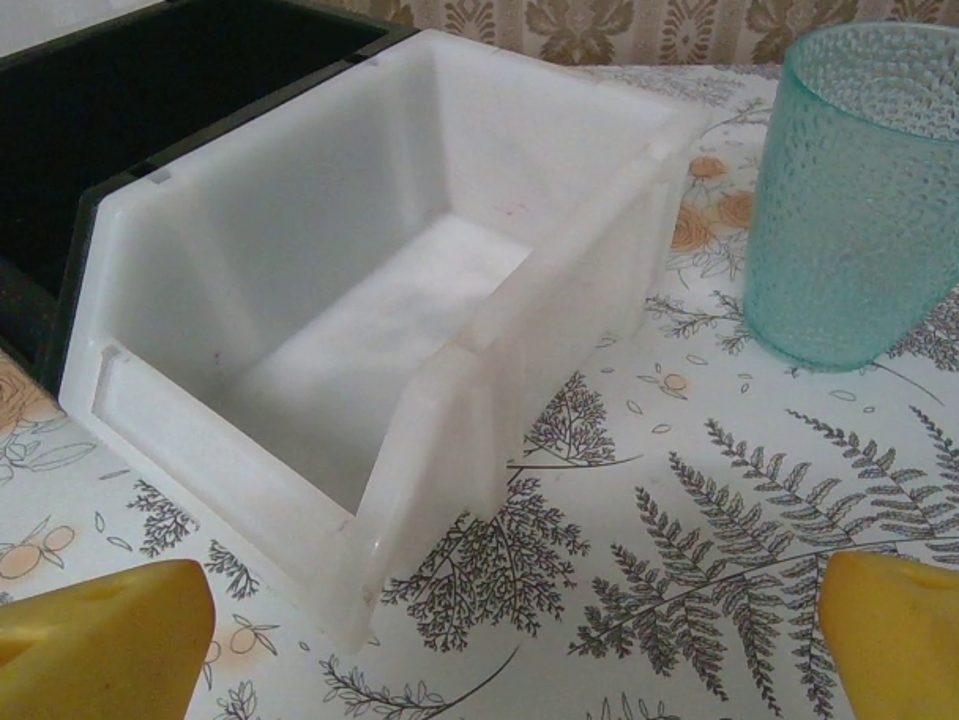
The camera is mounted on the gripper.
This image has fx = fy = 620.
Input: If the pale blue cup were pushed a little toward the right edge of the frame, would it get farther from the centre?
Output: yes
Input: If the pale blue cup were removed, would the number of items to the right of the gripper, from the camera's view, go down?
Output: yes
